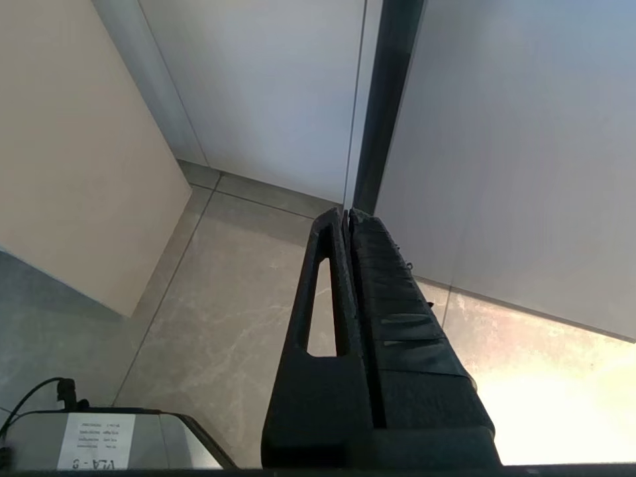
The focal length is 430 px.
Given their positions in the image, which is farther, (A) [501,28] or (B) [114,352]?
(B) [114,352]

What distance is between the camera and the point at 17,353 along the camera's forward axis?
887mm

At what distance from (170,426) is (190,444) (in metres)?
0.038

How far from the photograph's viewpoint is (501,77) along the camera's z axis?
1.349 ft

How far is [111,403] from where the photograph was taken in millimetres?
850

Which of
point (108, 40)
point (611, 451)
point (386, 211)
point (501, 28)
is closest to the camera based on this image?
point (501, 28)

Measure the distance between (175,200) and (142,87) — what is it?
0.854 ft

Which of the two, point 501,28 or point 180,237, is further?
point 180,237

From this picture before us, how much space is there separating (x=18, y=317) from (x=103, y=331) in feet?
0.638

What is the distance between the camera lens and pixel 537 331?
0.888 metres

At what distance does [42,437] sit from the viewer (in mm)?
572

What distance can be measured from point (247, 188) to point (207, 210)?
0.352ft

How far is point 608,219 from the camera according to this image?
55.1 centimetres

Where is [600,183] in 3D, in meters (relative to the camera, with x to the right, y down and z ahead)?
(0.330, -0.064, 0.497)

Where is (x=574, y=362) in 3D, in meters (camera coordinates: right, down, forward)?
(0.526, 0.255, 0.871)

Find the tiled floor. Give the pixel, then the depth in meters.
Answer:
(205, 318), 0.904 meters

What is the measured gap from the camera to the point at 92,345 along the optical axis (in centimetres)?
89.1

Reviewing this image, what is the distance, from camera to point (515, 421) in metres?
0.830
